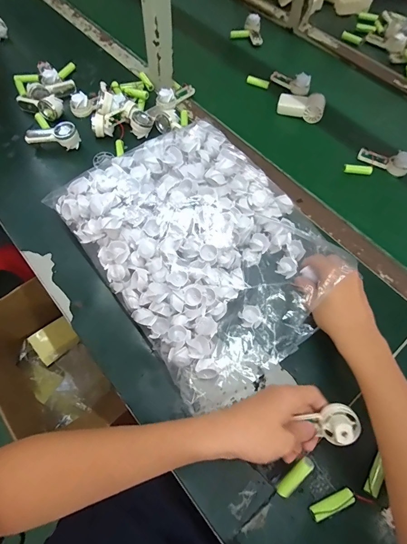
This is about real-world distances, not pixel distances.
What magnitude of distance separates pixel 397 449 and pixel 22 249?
532mm

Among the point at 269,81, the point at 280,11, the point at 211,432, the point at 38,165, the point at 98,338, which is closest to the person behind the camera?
the point at 211,432

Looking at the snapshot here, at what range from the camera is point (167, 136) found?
0.504 meters

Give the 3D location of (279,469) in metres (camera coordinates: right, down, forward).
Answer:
(0.088, 0.228, 0.364)

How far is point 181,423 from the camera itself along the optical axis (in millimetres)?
309

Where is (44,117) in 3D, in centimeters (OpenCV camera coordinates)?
(-30.7, -29.7, 60.7)

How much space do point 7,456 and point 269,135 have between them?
73.7 cm

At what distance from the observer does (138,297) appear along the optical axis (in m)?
0.429

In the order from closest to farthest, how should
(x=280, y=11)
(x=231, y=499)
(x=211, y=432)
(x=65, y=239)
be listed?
(x=211, y=432) → (x=231, y=499) → (x=65, y=239) → (x=280, y=11)

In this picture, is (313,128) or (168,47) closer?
(168,47)

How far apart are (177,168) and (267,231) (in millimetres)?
166

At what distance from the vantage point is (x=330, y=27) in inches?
31.47

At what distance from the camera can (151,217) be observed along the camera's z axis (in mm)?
447

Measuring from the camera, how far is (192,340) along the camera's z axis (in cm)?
40.3

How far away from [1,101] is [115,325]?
555 millimetres

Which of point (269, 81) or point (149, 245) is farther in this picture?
point (269, 81)

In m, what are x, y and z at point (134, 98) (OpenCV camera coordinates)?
(-0.139, -0.349, 0.635)

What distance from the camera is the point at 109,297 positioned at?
17.86 inches

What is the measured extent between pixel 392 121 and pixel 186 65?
0.486m

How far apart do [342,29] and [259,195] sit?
667 mm

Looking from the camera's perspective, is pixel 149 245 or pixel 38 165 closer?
pixel 149 245

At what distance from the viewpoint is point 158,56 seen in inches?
23.69

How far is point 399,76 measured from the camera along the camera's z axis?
2.354 ft
